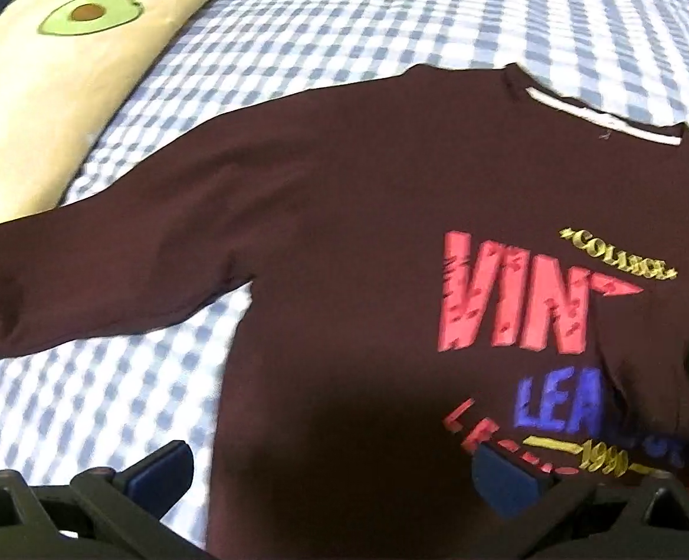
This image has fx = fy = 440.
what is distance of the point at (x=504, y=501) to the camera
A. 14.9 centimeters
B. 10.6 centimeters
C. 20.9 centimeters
B. 10.6 centimeters
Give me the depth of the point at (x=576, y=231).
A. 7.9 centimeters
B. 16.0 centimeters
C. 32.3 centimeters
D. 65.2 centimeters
C. 32.3 centimeters
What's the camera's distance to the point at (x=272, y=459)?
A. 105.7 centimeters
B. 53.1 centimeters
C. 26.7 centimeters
C. 26.7 centimeters
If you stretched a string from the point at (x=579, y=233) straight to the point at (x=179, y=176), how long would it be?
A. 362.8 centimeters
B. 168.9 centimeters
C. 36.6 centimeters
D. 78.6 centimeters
C. 36.6 centimeters
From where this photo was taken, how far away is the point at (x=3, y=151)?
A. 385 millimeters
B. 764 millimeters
A. 385 millimeters
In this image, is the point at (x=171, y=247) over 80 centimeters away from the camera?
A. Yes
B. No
B. No
